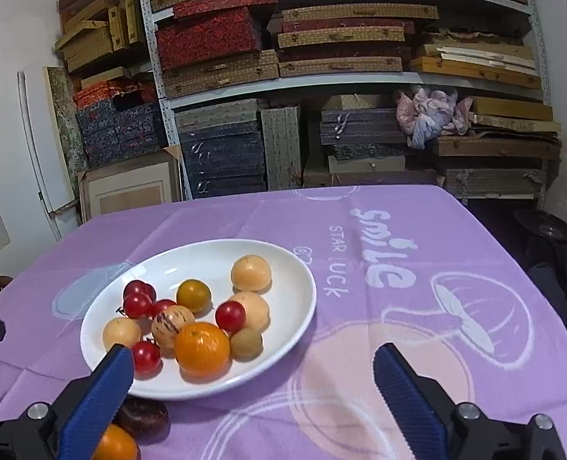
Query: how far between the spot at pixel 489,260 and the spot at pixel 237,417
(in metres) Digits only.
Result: 0.384
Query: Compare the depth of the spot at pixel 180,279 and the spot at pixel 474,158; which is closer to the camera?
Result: spot at pixel 180,279
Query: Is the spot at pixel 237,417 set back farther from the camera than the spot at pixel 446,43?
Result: no
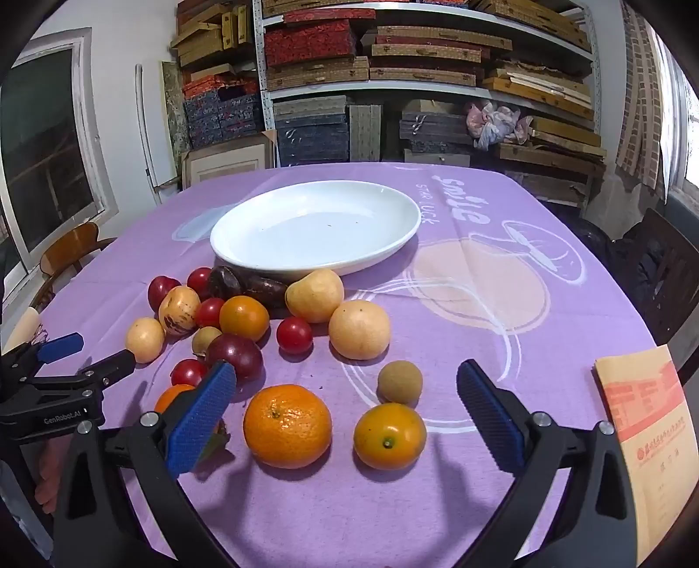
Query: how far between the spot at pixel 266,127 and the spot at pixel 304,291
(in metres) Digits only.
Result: 1.421
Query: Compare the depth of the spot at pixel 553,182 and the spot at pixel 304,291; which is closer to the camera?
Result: spot at pixel 304,291
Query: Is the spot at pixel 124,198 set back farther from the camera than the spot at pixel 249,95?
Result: no
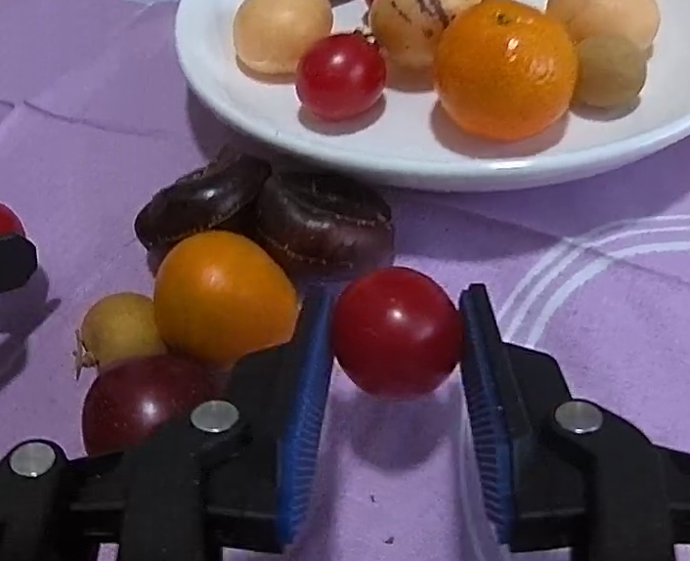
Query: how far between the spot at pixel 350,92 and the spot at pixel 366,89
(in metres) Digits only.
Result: 0.006
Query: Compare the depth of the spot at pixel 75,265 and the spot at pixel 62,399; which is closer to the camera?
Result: spot at pixel 62,399
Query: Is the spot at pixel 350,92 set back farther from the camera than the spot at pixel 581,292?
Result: yes
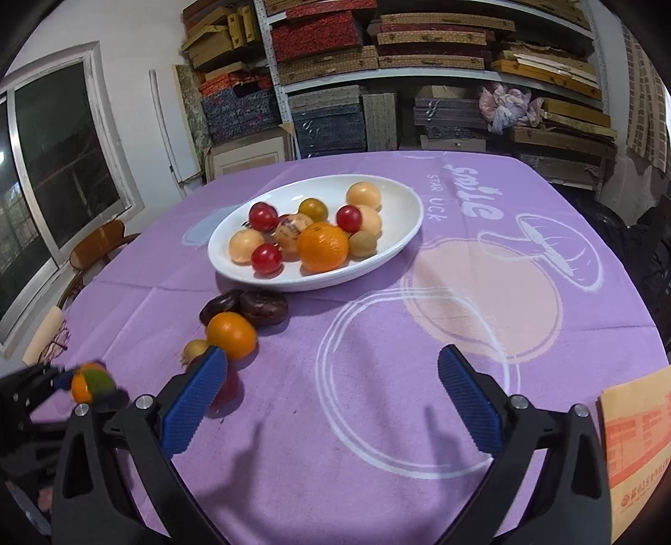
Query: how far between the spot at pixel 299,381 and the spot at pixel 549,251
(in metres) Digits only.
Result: 0.301
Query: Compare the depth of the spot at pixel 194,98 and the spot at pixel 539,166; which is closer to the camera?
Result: spot at pixel 539,166
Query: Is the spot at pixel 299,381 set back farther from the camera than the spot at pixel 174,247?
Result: no
